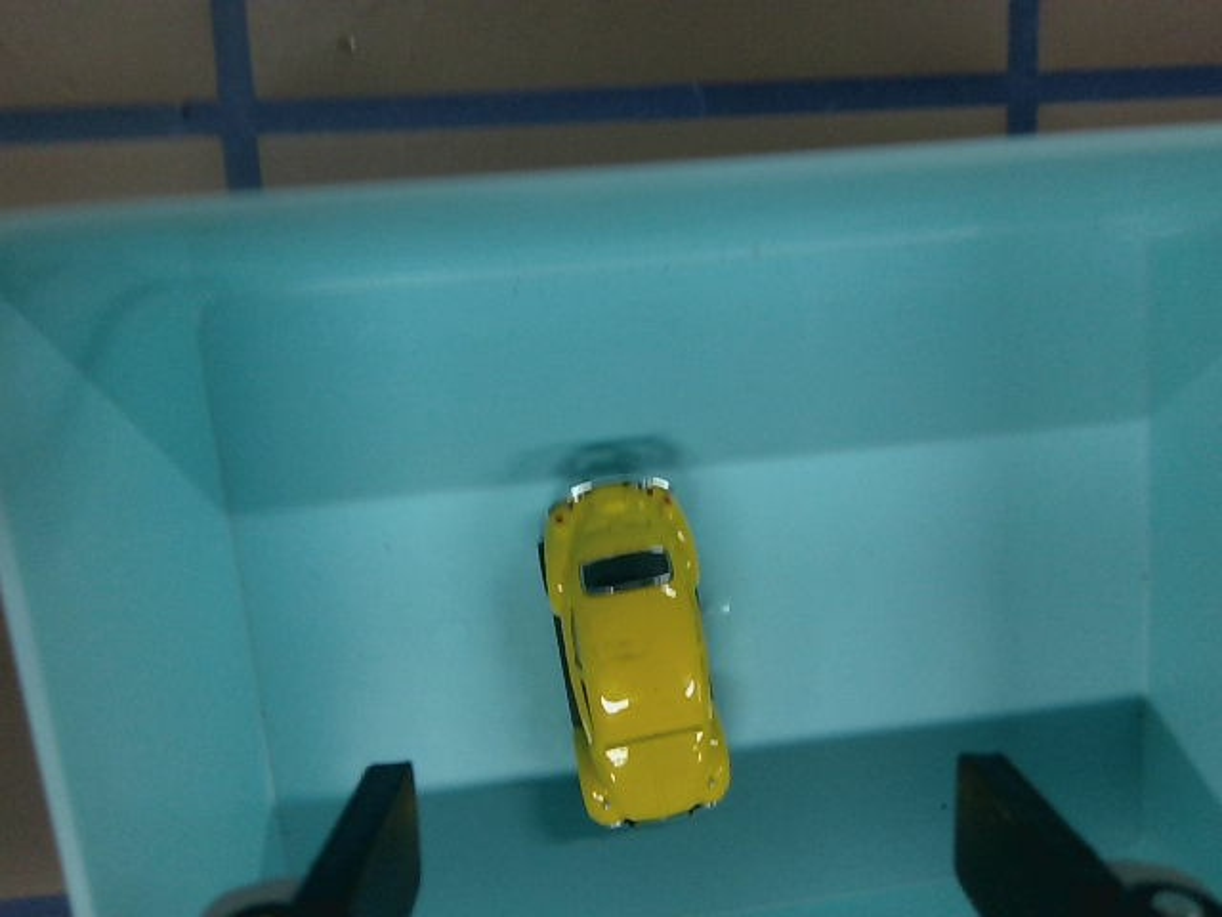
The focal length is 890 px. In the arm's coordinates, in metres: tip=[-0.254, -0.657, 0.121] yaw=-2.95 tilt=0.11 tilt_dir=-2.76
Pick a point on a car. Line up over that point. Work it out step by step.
Car: pixel (617, 549)
Going straight down, the gripper lands at: (627, 644)
Error right in the picture ≈ -0.002 m
Error up in the picture ≈ 0.026 m
Picture right, in the arm's axes = (cos(yaw), sin(yaw)) = (cos(-2.95), sin(-2.95)) = (-0.982, -0.190)
Picture up, in the arm's axes = (-sin(yaw), cos(yaw)) = (0.190, -0.982)
Move = error right × picture right + error up × picture up = -0.002 × (-0.982, -0.190) + 0.026 × (0.190, -0.982) = (0.007, -0.025) m
New position = tip + move = (-0.254, -0.657) + (0.007, -0.025) = (-0.247, -0.682) m
Distance to move = √(0.007² + (-0.025)²) = 0.026 m
Lined up already (within 0.02 m)? 0.026 ≥ 0.02, so no
